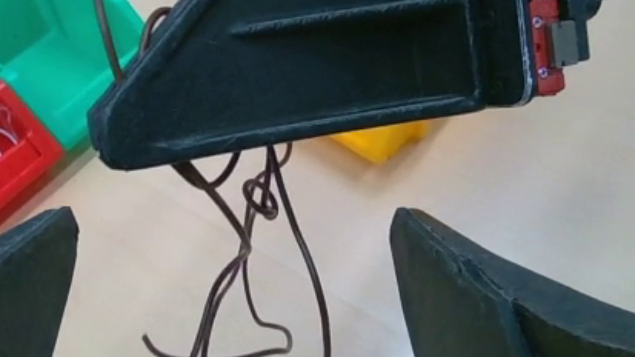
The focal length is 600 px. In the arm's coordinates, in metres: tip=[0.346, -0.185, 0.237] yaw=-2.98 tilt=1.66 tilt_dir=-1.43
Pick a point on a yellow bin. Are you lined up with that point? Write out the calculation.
Yellow bin: at (380, 143)
Where the gripper would land if lowered straight down: (232, 218)
Error right in the image: about 0.061 m
Error up in the image: about 0.196 m
Image right, in the arm's axes = (cos(yaw), sin(yaw)) = (cos(-2.98), sin(-2.98)) = (-0.987, -0.161)
Image up, in the arm's axes = (-sin(yaw), cos(yaw)) = (0.161, -0.987)
Move = error right * image right + error up * image up = 0.061 * (-0.987, -0.161) + 0.196 * (0.161, -0.987) = (-0.029, -0.203) m
Goal = tip + move = (0.346, -0.185) + (-0.029, -0.203) = (0.317, -0.388) m
Distance to move = sqrt((-0.029)^2 + (-0.203)^2) = 0.205 m
Lined up (within 0.02 m)? 0.205 >= 0.02, so no
